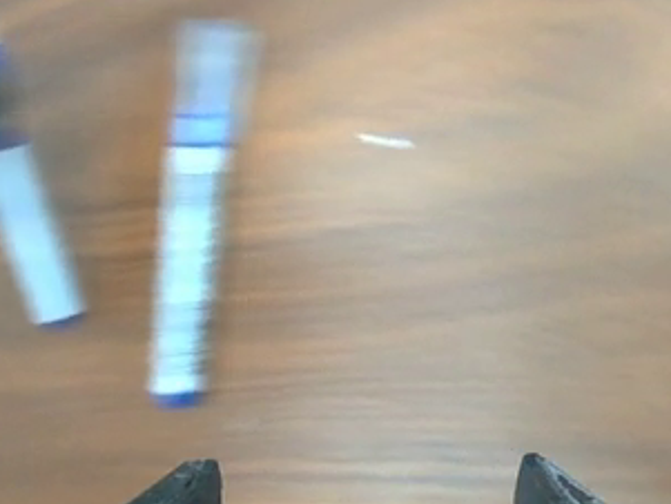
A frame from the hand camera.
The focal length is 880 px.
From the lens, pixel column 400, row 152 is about 0.287 m away.
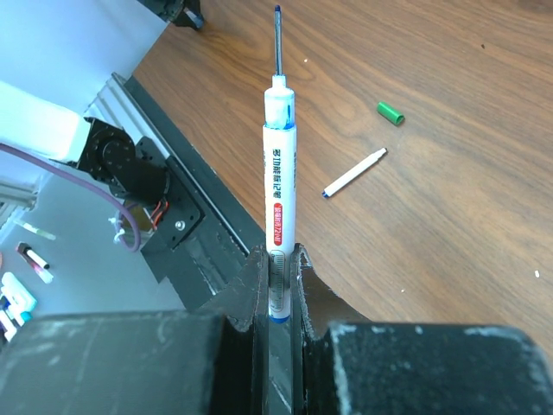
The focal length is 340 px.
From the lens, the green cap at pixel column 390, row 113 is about 0.366 m away.
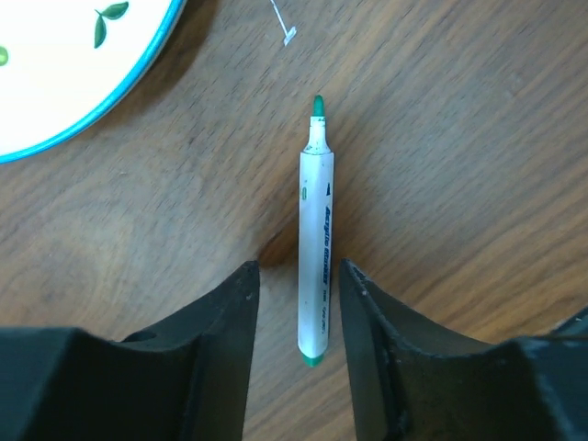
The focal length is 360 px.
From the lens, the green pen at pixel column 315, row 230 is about 0.138 m away.
